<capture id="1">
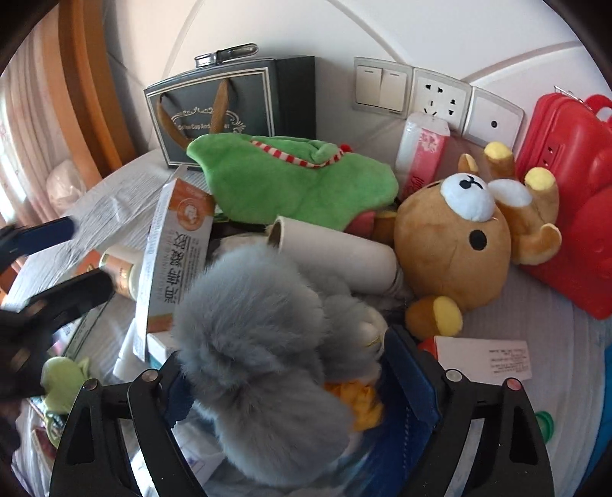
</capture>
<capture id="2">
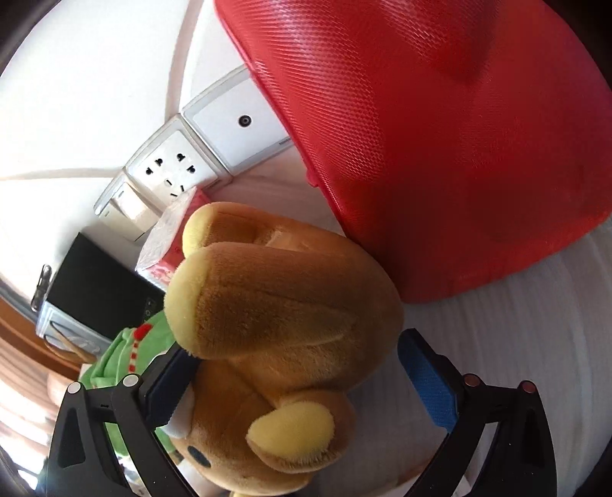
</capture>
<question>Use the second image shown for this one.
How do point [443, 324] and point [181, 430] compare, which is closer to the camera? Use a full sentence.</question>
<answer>Comparing how far point [443, 324] and point [181, 430] are from the camera, the nearer is point [181, 430].</answer>
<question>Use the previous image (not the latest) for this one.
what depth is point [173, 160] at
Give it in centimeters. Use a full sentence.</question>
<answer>The distance between the camera and point [173, 160] comes out to 33.2 centimetres.</answer>
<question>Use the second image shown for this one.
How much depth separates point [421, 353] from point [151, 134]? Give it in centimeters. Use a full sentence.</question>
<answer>The camera's distance to point [151, 134] is greater than its distance to point [421, 353] by 5.7 centimetres.</answer>
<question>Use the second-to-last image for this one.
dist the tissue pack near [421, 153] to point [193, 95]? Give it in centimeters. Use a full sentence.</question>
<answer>The distance from the tissue pack near [421, 153] to point [193, 95] is 26.9 centimetres.</answer>
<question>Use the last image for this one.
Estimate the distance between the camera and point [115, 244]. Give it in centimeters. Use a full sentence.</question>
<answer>Relative to the camera, point [115, 244] sits at a depth of 23.5 centimetres.</answer>
